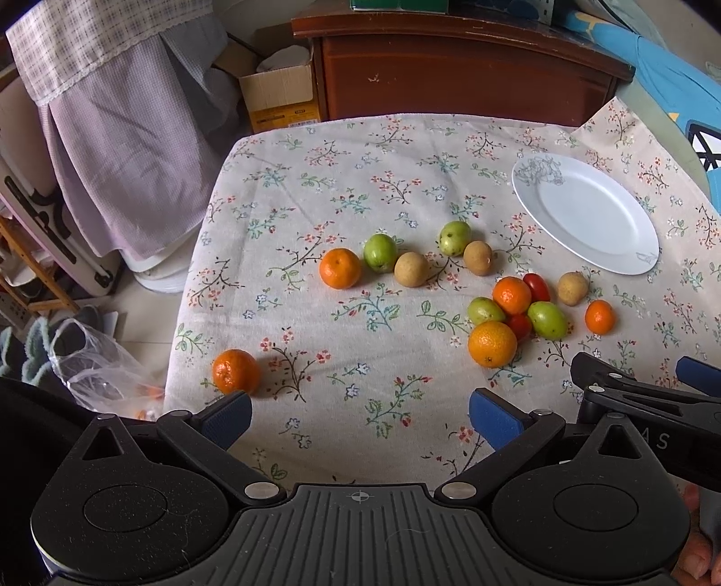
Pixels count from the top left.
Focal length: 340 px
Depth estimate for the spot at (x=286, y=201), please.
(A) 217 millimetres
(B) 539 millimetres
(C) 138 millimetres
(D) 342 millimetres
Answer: D
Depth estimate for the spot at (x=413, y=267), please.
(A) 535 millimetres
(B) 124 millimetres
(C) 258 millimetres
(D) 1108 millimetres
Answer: C
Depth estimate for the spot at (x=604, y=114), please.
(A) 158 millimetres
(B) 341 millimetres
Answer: B
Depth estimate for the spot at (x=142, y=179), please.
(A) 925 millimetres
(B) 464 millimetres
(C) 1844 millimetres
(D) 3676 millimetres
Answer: B
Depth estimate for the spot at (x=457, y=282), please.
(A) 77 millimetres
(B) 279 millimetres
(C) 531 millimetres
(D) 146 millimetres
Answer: B
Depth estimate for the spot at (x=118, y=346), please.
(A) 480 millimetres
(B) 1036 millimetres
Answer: A
